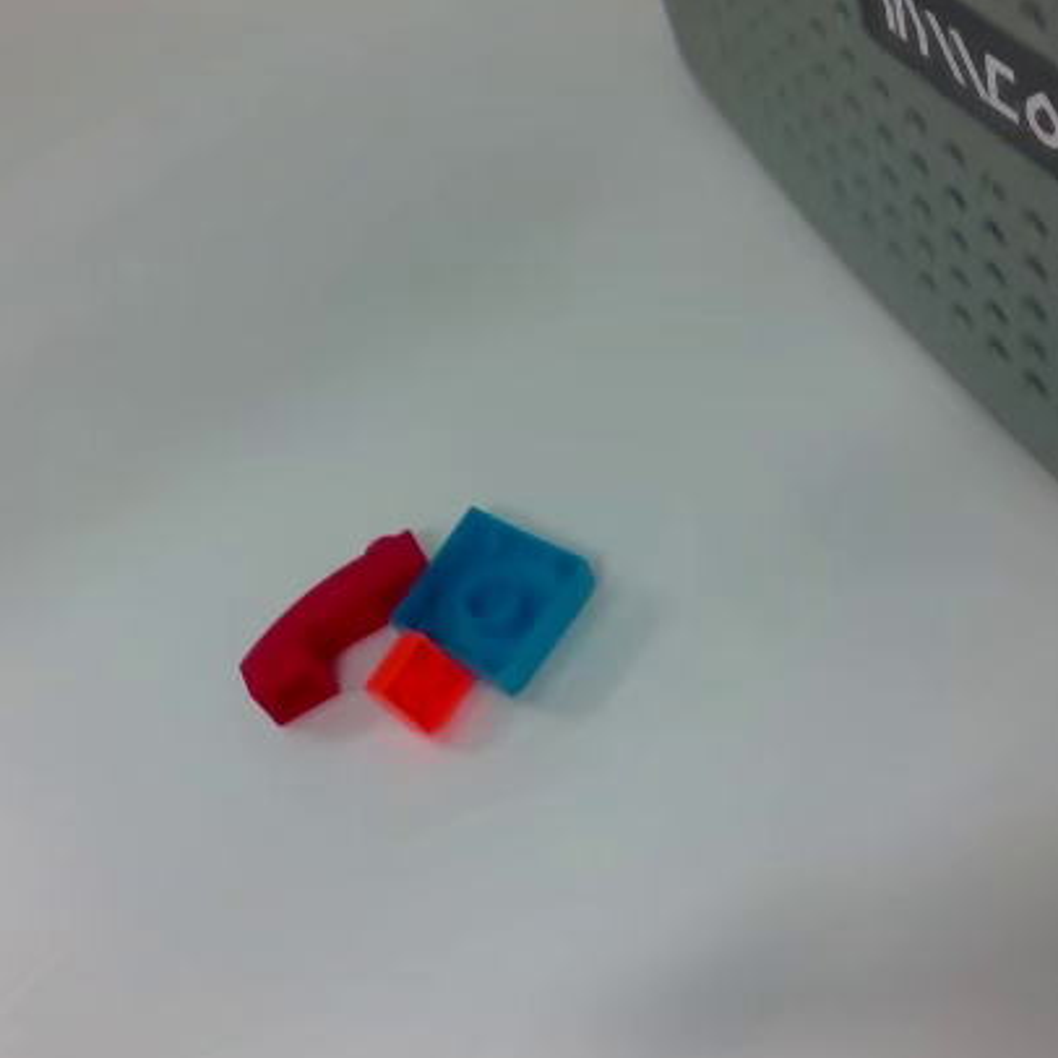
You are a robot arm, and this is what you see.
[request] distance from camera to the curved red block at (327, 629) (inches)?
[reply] 13.6 inches
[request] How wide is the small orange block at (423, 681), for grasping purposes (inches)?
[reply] 0.8 inches
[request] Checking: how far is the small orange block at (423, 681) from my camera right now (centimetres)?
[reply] 33.0 centimetres
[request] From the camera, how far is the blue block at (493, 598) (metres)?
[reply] 0.336 metres
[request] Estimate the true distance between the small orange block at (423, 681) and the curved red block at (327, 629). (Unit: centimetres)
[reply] 2.8 centimetres
